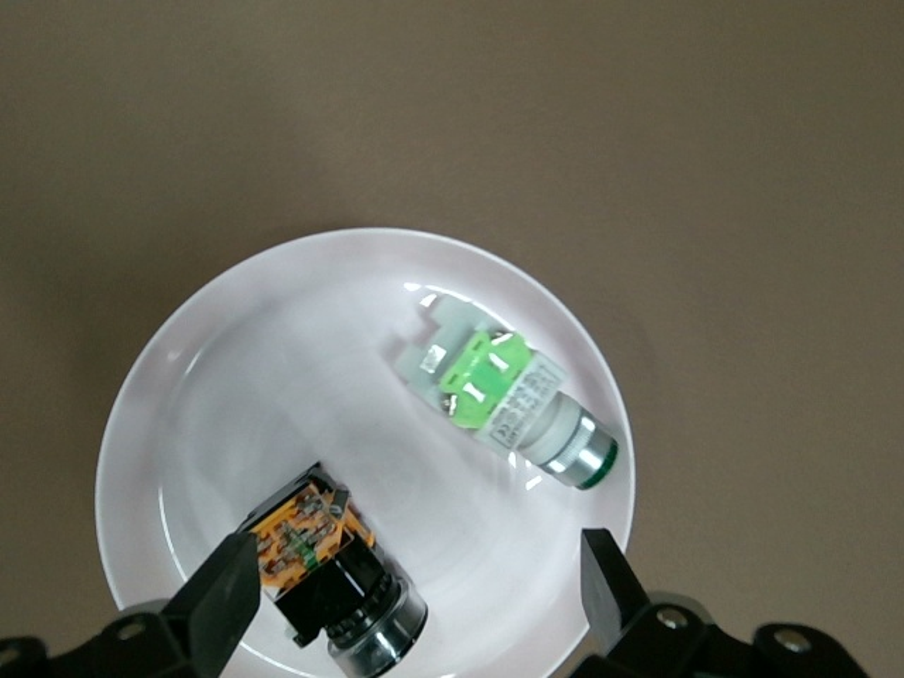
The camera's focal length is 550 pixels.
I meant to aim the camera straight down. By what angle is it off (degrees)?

9

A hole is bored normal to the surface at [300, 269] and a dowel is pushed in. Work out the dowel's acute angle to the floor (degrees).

49

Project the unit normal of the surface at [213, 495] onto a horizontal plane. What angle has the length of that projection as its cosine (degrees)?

85

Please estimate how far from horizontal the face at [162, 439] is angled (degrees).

33

